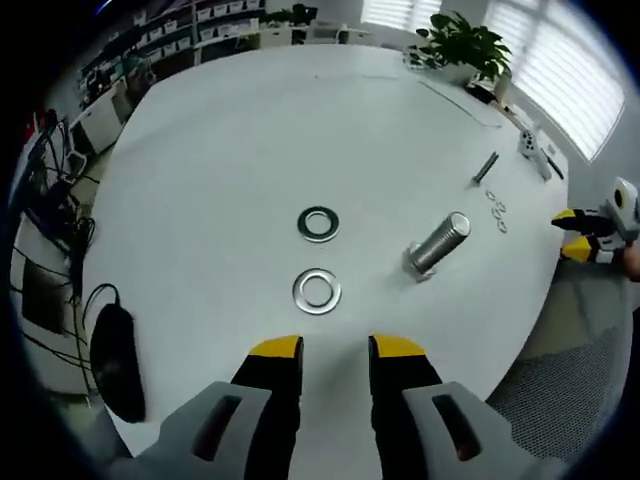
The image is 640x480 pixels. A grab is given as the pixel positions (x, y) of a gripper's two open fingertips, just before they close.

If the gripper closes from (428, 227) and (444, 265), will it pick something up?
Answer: Yes

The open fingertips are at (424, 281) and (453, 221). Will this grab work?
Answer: Yes

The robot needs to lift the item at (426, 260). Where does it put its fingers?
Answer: [[417, 231], [457, 256]]

